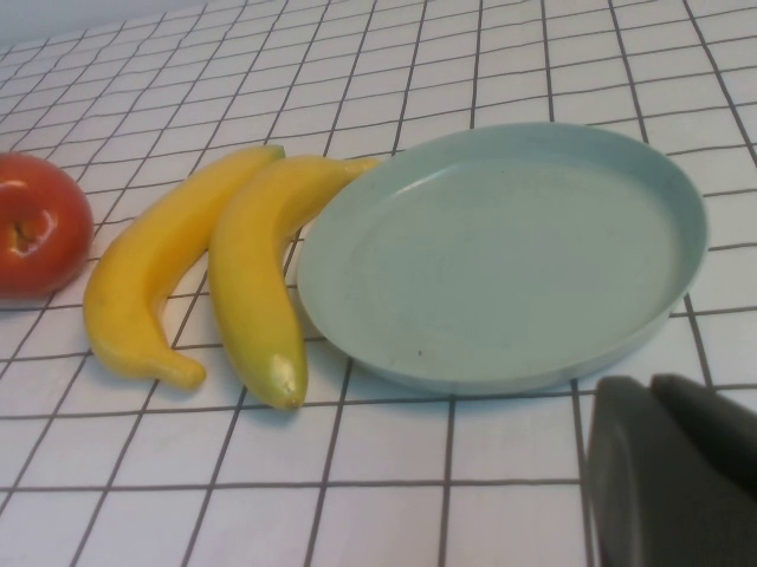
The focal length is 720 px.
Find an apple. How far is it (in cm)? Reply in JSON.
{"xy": [43, 236], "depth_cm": 38.5}
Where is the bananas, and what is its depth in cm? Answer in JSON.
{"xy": [166, 267], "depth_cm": 36.4}
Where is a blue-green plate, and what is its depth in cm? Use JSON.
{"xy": [510, 249], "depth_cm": 33.1}
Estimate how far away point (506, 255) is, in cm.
32.9
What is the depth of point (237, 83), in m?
0.578
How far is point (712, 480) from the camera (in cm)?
8.3
